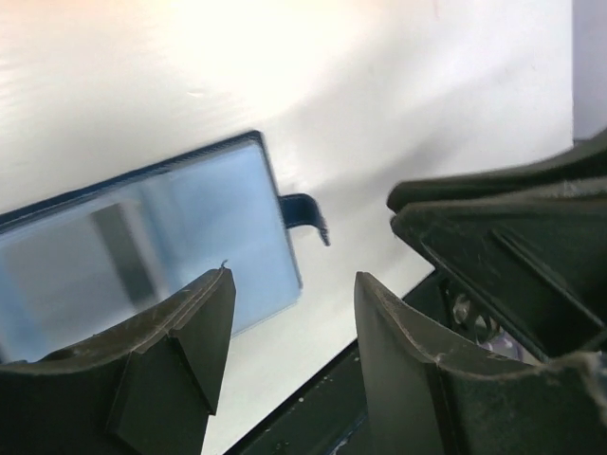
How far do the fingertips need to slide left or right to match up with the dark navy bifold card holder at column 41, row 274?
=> Left 4.0 in
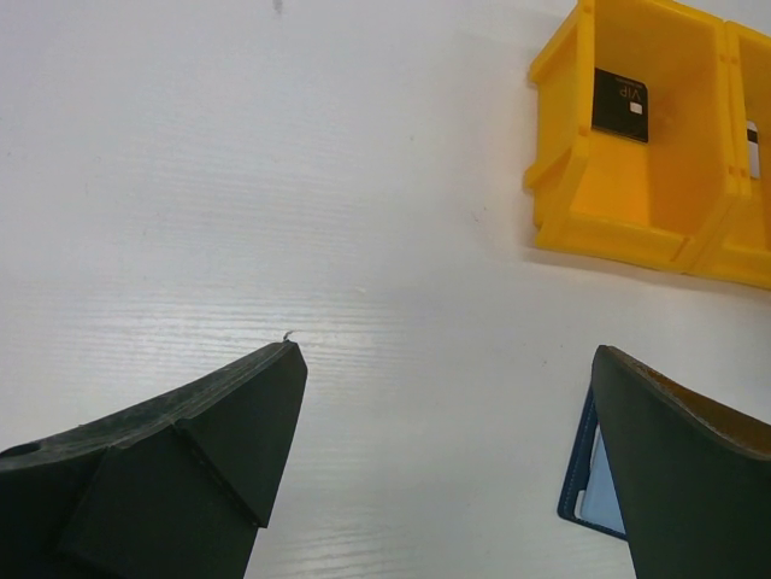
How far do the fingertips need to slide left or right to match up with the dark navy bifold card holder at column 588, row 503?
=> Right 3.3 in
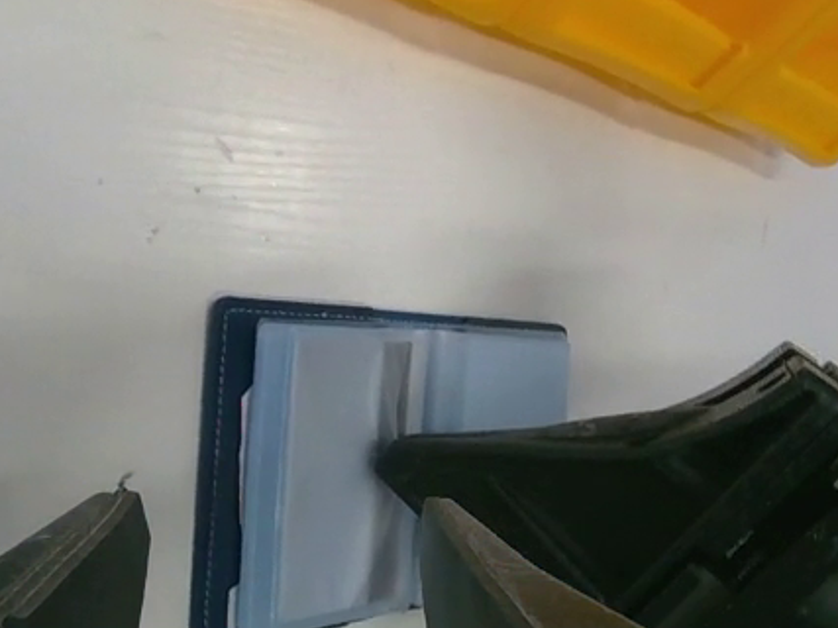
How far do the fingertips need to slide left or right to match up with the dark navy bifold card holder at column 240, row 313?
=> Left 0.6 in
